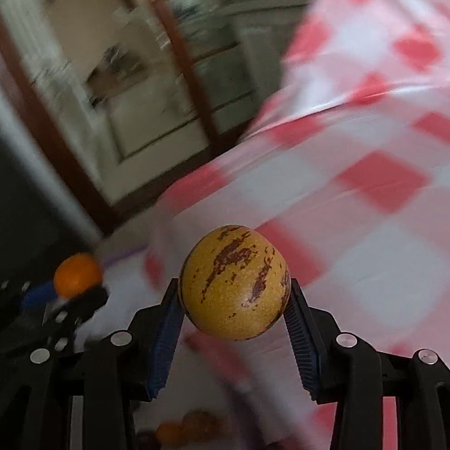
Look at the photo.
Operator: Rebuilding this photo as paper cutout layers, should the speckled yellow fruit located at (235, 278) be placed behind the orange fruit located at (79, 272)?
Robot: no
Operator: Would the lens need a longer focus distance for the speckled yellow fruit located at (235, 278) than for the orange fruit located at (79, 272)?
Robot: no
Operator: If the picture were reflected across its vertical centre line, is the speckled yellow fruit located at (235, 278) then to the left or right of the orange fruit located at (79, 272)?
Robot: left
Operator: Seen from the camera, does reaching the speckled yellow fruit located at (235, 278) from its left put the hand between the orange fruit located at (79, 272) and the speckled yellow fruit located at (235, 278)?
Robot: yes
